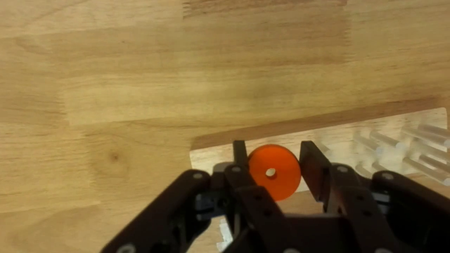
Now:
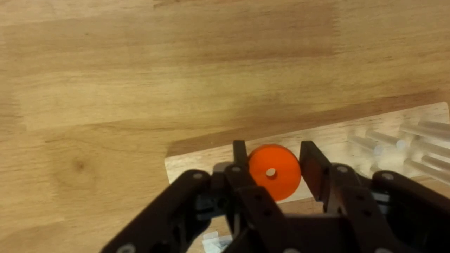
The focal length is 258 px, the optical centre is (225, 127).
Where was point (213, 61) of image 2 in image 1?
[235, 67]
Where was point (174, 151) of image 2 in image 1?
[197, 145]
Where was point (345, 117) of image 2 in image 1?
[352, 119]
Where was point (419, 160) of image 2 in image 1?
[416, 159]
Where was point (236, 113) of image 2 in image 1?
[253, 114]
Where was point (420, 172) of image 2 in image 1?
[416, 170]
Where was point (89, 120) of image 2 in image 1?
[124, 117]
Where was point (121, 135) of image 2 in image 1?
[151, 131]
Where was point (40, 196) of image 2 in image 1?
[80, 182]
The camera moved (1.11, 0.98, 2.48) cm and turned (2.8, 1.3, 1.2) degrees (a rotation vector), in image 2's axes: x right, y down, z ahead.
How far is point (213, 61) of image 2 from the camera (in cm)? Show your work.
In image 1: (235, 67)
Lens distortion: small
Corrected for the turn = (235, 67) rotated by (-2.8, -1.3, -1.2) degrees = (228, 80)
Parallax in y = 80 - 61 = 19 px
Pixels from centre = 80 - 127 = -47 px
Depth = (focal length * move down - pixels from centre * move ahead) / parallax = (258 * 0.98 - (-47) * 2.48) / 19 = (252.84 - (-116.56)) / 19 = 369.4 / 19 = 19.4 cm
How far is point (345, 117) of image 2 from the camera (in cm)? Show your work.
In image 1: (352, 119)
Lens distortion: small
Corrected for the turn = (352, 119) rotated by (-2.8, -1.3, -1.2) degrees = (345, 129)
Parallax in y = 129 - 117 = 12 px
Pixels from centre = 129 - 127 = 2 px
Depth = (focal length * move down - pixels from centre * move ahead) / parallax = (258 * 0.98 - 2 * 2.48) / 12 = (252.84 - 4.96) / 12 = 247.88 / 12 = 20.7 cm
